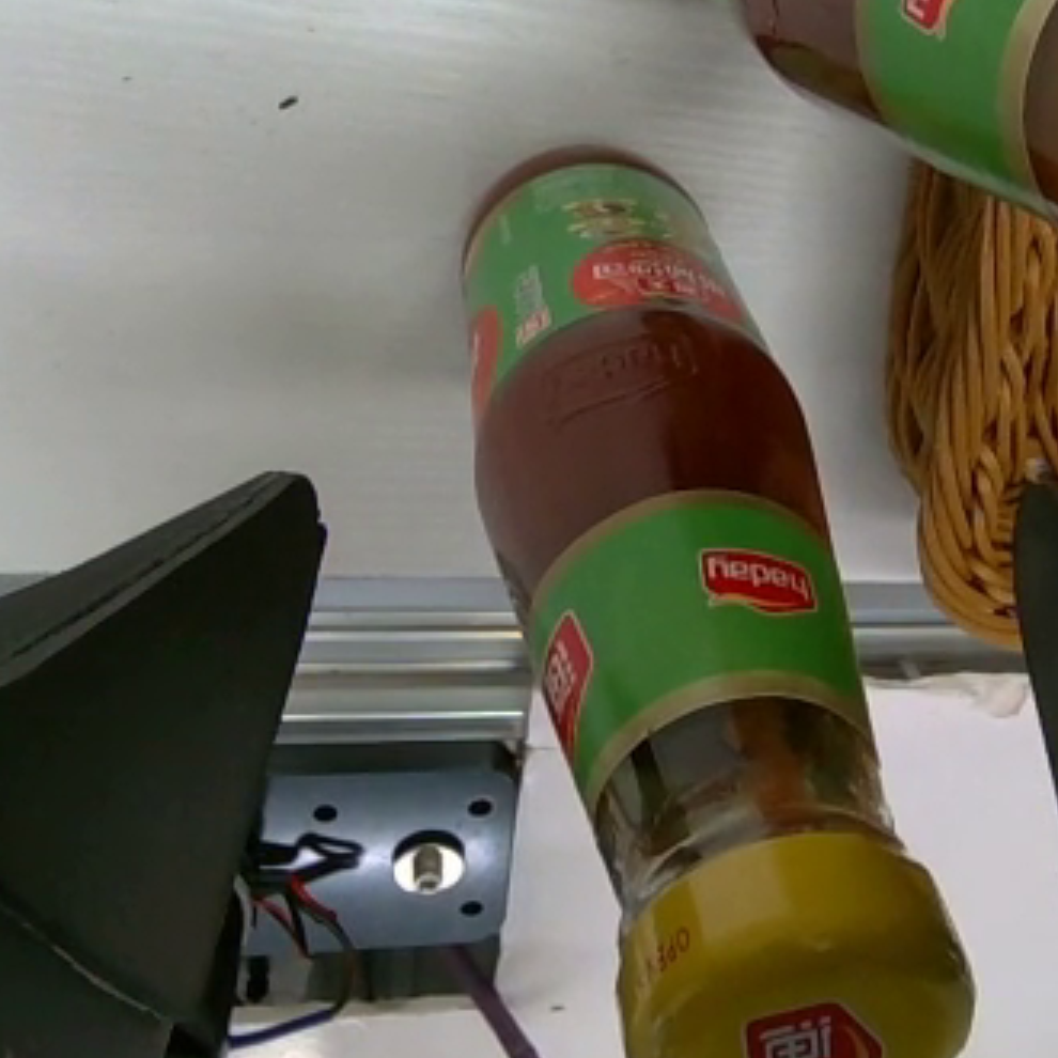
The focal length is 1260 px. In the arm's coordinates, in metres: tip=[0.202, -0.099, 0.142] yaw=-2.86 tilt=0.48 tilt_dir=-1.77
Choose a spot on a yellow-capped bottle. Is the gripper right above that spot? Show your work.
Yellow-capped bottle: at (796, 979)
Where the gripper would land: (627, 424)
Error right in the picture ≈ 0.001 m
Error up in the picture ≈ -0.014 m
Picture right, in the arm's axes = (cos(yaw), sin(yaw)) = (cos(-2.86), sin(-2.86)) = (-0.961, -0.278)
Picture up, in the arm's axes = (-sin(yaw), cos(yaw)) = (0.278, -0.961)
Move = error right × picture right + error up × picture up = 0.001 × (-0.961, -0.278) + (-0.014) × (0.278, -0.961) = (-0.005, 0.013) m
Target = tip + move = (0.202, -0.099) + (-0.005, 0.013) = (0.197, -0.086) m
Length of the move = √((-0.005)² + 0.013²) = 0.014 m
Lined up (within 0.02 m)? 0.014 < 0.02, so yes
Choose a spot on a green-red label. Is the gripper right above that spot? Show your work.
Green-red label: at (697, 604)
Where the gripper would land: (627, 424)
Error right in the picture ≈ 0.002 m
Error up in the picture ≈ -0.007 m
Picture right, in the arm's axes = (cos(yaw), sin(yaw)) = (cos(-2.86), sin(-2.86)) = (-0.961, -0.278)
Picture up, in the arm's axes = (-sin(yaw), cos(yaw)) = (0.278, -0.961)
Move = error right × picture right + error up × picture up = 0.002 × (-0.961, -0.278) + (-0.007) × (0.278, -0.961) = (-0.004, 0.006) m
Target = tip + move = (0.202, -0.099) + (-0.004, 0.006) = (0.198, -0.093) m
Length of the move = √((-0.004)² + 0.006²) = 0.007 m
Lined up (within 0.02 m)? 0.007 < 0.02, so yes
